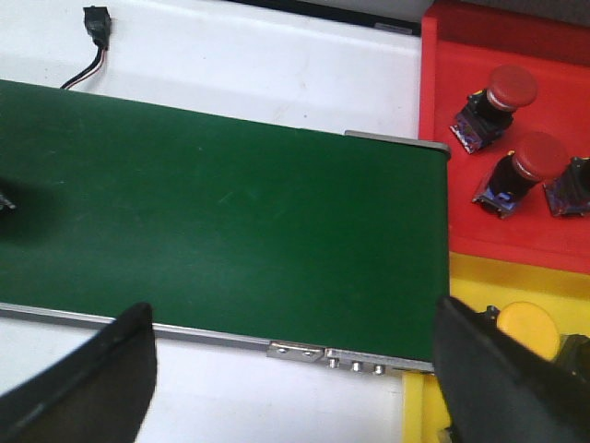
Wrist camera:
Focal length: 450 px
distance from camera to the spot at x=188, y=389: 319 millimeters.
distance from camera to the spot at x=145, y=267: 280 millimeters.
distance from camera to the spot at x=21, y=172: 295 millimeters.
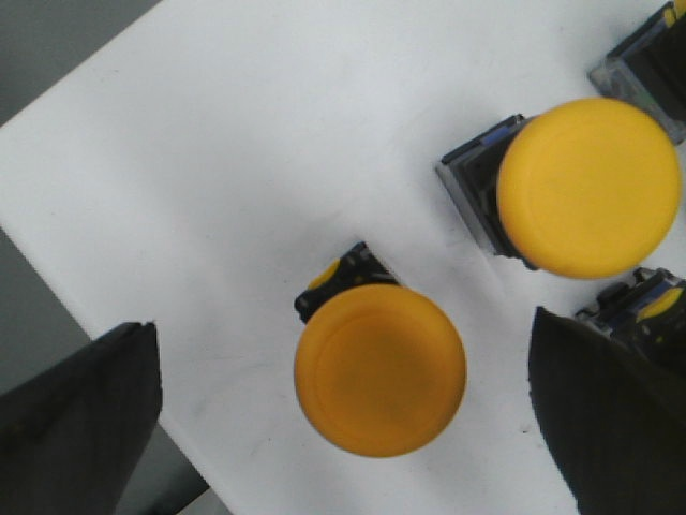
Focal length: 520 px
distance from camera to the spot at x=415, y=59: 184 millimeters.
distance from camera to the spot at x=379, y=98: 184 millimeters.
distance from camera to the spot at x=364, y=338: 114 millimeters.
